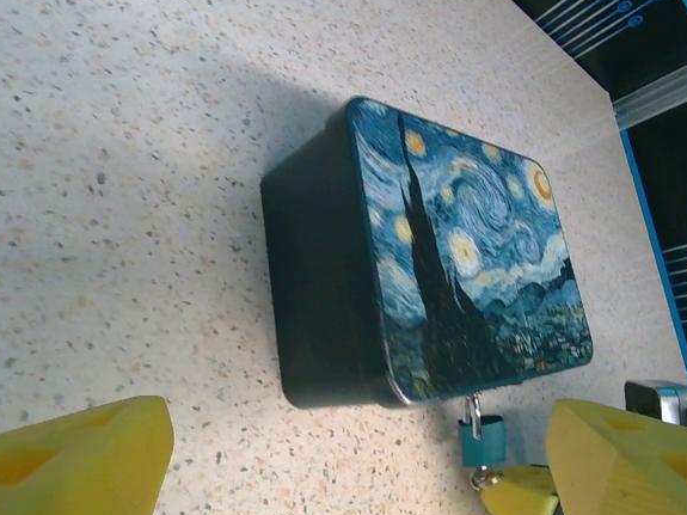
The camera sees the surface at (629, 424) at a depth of eight centimetres.
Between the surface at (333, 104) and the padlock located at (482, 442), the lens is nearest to the padlock located at (482, 442).
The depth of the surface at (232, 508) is nineteen centimetres.
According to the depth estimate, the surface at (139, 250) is twenty centimetres from the camera.
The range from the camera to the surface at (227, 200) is twenty-three centimetres.
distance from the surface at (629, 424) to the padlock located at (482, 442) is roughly nineteen centimetres
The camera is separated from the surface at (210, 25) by twenty-five centimetres.
